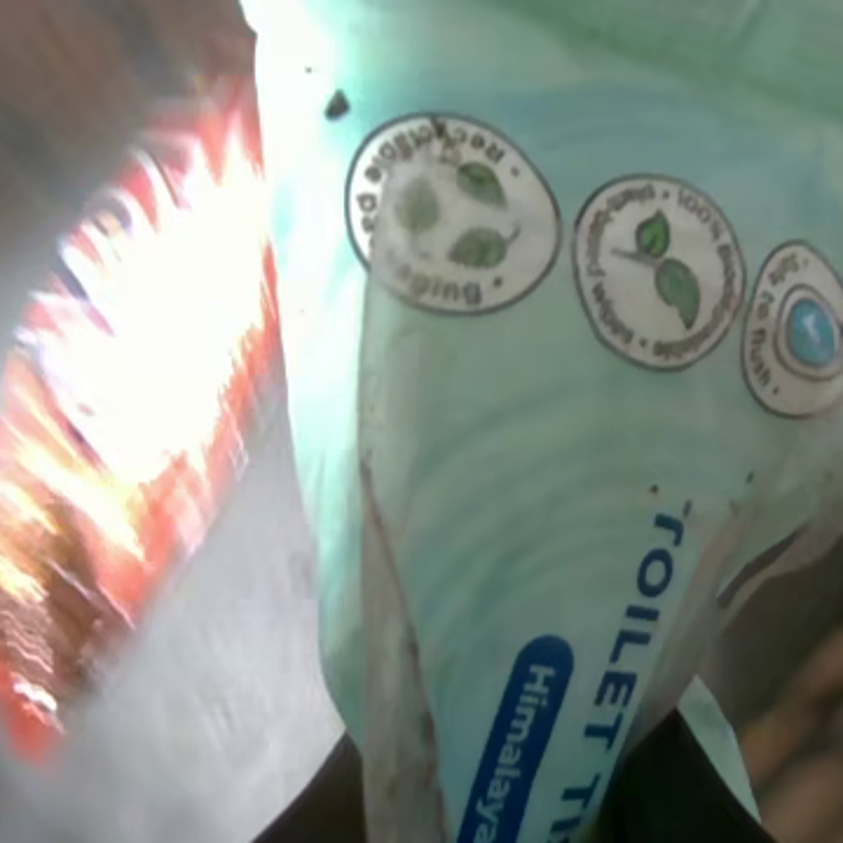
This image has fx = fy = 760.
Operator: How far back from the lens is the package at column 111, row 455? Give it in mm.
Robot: About 199 millimetres.
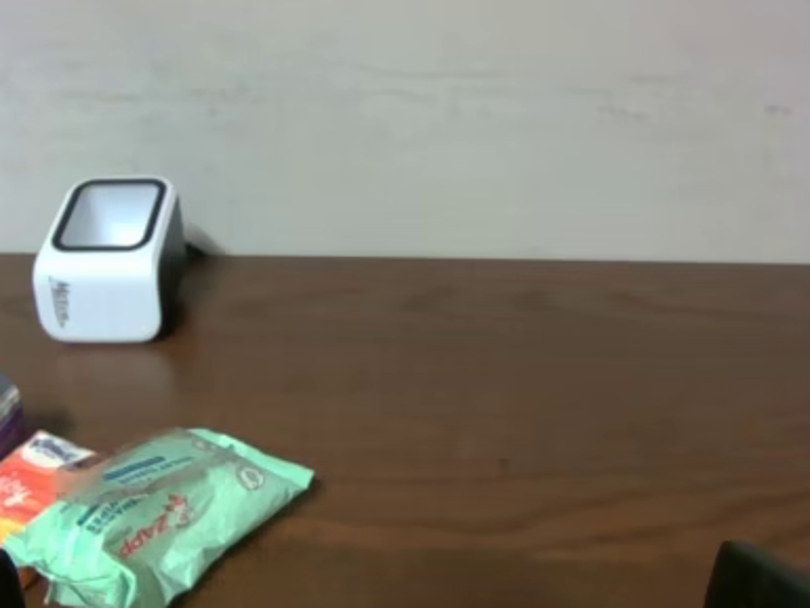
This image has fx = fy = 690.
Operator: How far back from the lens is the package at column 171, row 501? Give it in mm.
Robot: About 304 millimetres.
